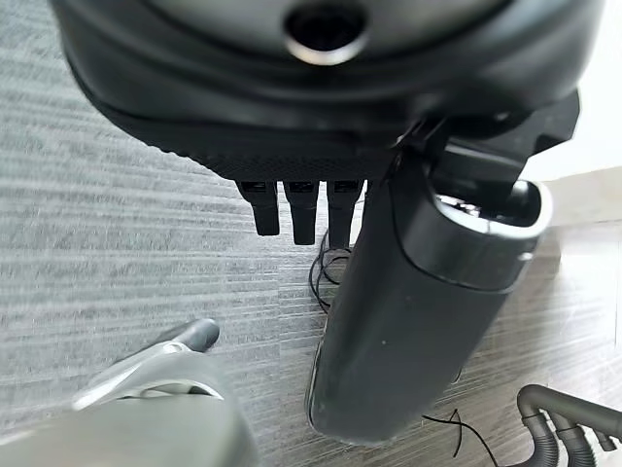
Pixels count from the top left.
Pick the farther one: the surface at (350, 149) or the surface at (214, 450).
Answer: The surface at (214, 450), by depth.
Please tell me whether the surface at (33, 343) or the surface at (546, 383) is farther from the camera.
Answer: My answer is the surface at (546, 383).
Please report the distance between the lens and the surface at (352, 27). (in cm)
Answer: Estimated at 4.1 cm.
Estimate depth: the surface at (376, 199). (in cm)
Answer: Somewhere near 6.9 cm.
